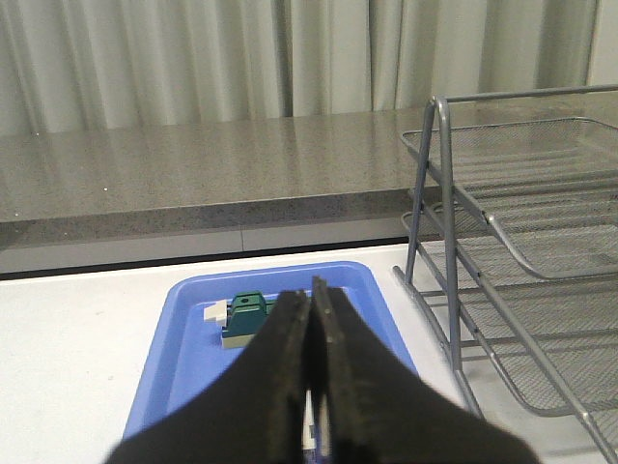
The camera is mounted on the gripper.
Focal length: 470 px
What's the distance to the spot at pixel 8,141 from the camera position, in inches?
46.5
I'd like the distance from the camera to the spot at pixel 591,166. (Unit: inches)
23.5
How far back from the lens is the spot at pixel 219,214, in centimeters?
72.4
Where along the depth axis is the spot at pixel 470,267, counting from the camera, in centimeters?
42.4
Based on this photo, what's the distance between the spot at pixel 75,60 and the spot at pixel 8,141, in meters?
0.261
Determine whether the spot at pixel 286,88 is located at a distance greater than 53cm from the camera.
yes
